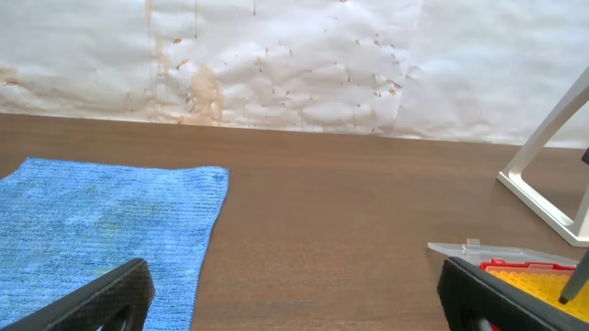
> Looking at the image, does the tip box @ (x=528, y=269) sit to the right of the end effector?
Yes.
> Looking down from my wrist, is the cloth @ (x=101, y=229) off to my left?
Yes.
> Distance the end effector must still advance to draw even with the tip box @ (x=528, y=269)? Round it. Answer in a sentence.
To be level with the tip box @ (x=528, y=269), the gripper must still advance 14 centimeters.
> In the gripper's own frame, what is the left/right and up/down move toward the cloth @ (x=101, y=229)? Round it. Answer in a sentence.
To center the cloth @ (x=101, y=229) on the tool axis, the gripper moves 22 centimeters left and 14 centimeters down.
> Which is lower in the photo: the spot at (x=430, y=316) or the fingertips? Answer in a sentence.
In the photo, the spot at (x=430, y=316) appears lower than the fingertips.
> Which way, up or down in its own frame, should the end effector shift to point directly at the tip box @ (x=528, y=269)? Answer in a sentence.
In the gripper frame, the vertical direction toward the tip box @ (x=528, y=269) is down.
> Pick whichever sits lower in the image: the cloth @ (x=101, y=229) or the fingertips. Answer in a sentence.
The fingertips are lower in the image.
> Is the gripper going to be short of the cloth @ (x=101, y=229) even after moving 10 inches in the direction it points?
No.
